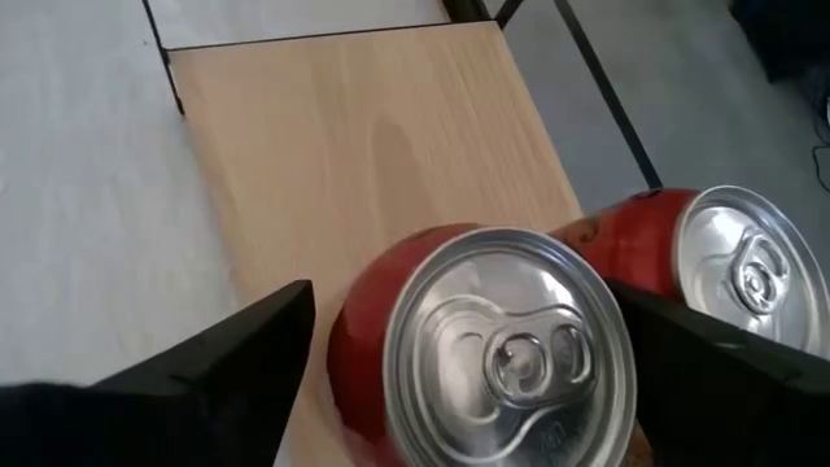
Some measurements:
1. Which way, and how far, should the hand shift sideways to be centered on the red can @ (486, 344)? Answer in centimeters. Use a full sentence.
The side offset from the fingertips to the red can @ (486, 344) works out to 0.4 cm to the right.
